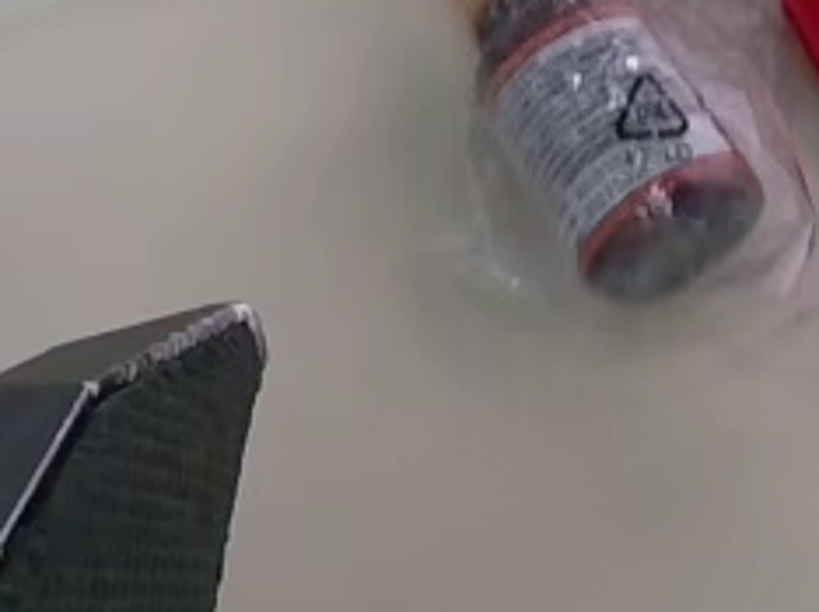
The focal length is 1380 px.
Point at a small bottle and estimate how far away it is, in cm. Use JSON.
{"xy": [589, 103], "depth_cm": 18.7}
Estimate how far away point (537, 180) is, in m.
0.191
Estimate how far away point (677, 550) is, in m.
0.178
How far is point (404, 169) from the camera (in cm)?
20.1
